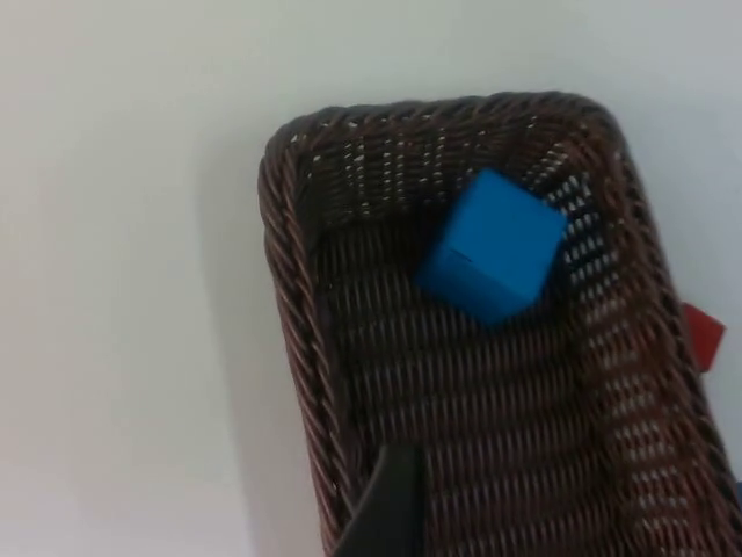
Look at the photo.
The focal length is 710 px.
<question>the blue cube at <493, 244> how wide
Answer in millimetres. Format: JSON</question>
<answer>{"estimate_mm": 54}</answer>
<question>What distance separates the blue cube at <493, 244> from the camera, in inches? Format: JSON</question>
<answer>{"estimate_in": 13.1}</answer>
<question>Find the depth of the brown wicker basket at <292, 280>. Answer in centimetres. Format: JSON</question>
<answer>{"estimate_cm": 30.4}</answer>
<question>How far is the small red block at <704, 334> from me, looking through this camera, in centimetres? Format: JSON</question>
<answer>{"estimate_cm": 39.8}</answer>
